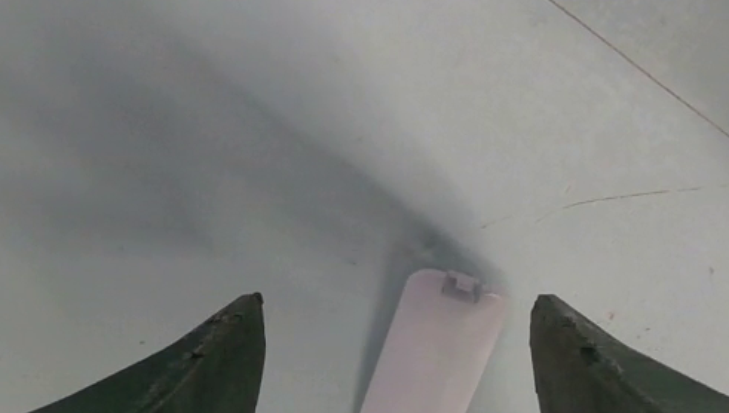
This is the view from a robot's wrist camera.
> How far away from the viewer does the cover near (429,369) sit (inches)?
Approx. 6.8 inches
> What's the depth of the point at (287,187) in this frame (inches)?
Approx. 6.3 inches
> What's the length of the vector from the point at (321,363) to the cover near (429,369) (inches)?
Approx. 1.2 inches
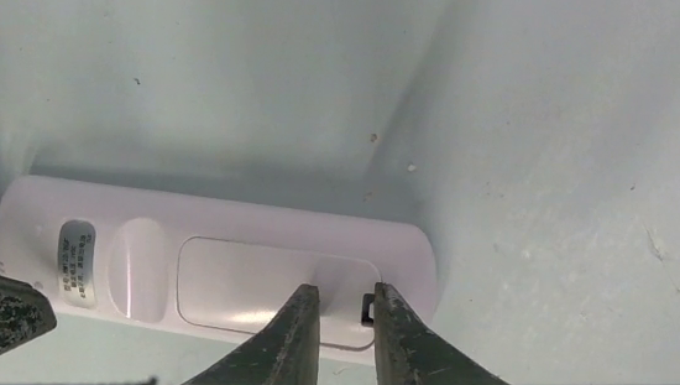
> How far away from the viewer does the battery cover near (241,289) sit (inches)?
Approx. 6.1 inches
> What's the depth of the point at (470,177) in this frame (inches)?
Approx. 6.2 inches
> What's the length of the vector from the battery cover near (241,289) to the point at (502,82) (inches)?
Approx. 3.7 inches
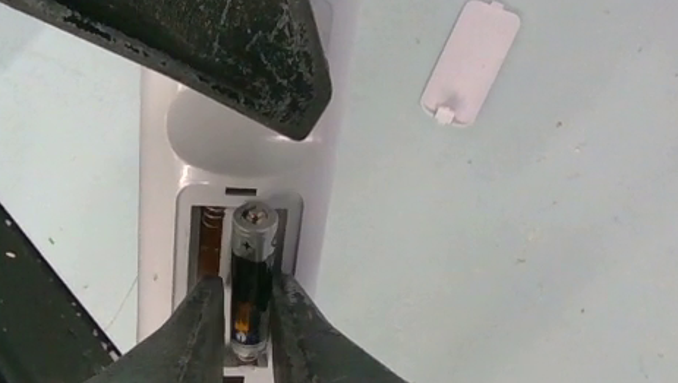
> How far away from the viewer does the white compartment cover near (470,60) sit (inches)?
Approx. 12.5 inches
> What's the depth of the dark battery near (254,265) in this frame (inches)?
Approx. 5.5 inches
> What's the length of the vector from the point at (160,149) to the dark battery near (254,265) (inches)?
Approx. 1.3 inches
